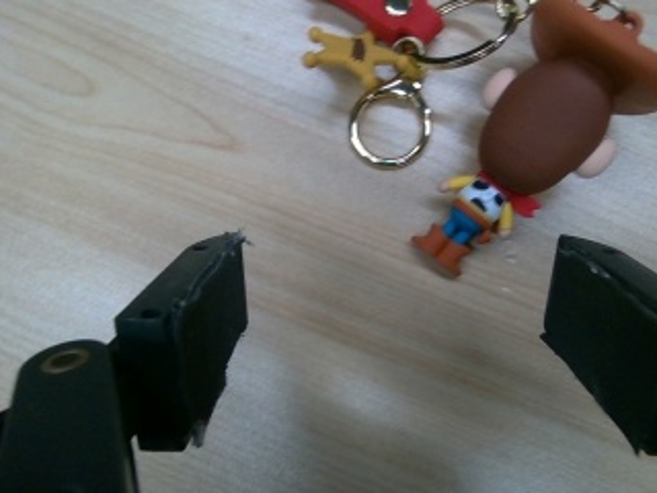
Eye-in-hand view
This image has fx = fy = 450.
[request] At what distance from the camera does the yellow star charm at [356, 54] appear? Give it in cm. No need to be exact. Number only.
[reply] 12
[request] Range to pixel [395, 315]? Give it in cm. No need to be exact. Number only.
[reply] 12
[request] Tell me how far into the scene pixel [284, 342] sits, measured from the camera. Give it in cm. No need to be exact. Number only.
[reply] 13
[request] how far away is pixel [378, 122] from the camera in this shot
Give it in cm. No need to be exact. Number only.
[reply] 13
